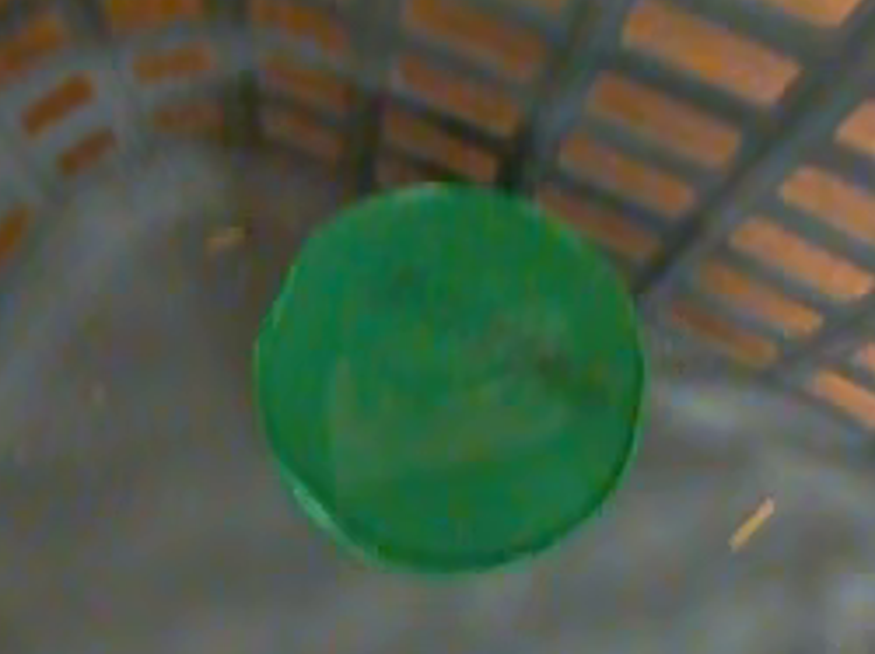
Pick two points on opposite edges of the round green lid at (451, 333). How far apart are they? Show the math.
True size ≈ 7.0 cm
Opposite edges: (451, 187), (451, 571)
Size in pixels = 571 − 187 = 384 px
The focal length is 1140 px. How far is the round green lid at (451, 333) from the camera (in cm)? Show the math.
Distance = focal length × true size / size in pixels = 1140 × 7.0 / 384 = 20.8 cm
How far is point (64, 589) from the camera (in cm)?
26.3
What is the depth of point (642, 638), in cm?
25.7
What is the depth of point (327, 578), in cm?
26.2
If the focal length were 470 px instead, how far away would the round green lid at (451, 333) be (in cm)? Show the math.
Distance = focal length × true size / size in pixels = 470 × 7.0 / 384 = 8.6 cm
